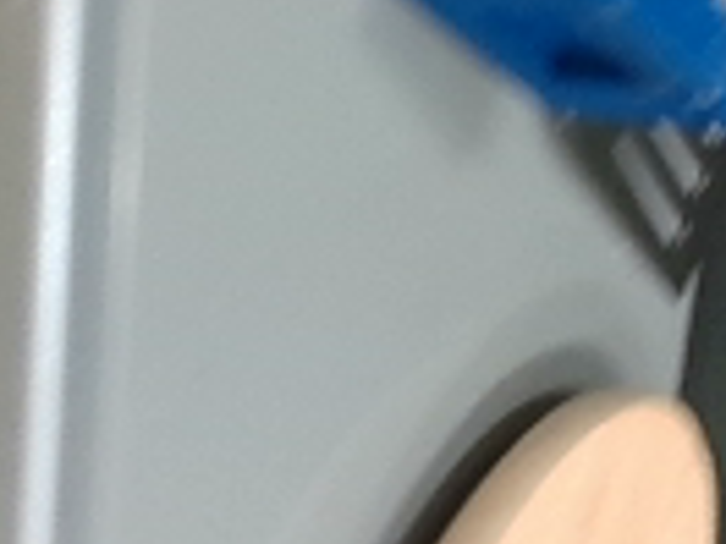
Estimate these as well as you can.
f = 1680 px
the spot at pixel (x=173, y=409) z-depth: 22.0cm
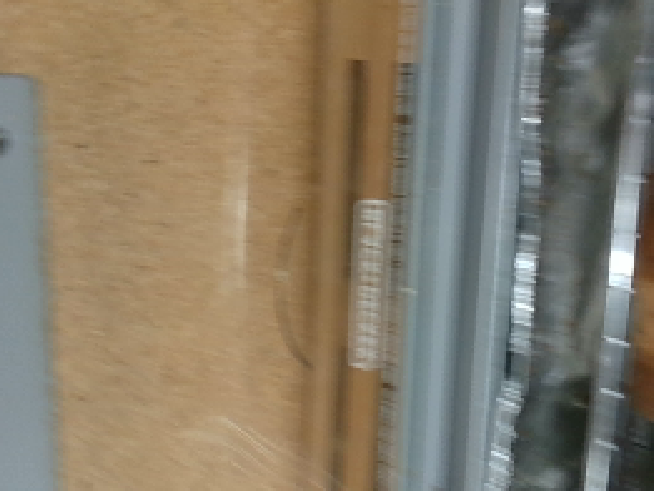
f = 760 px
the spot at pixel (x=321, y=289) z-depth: 33.3cm
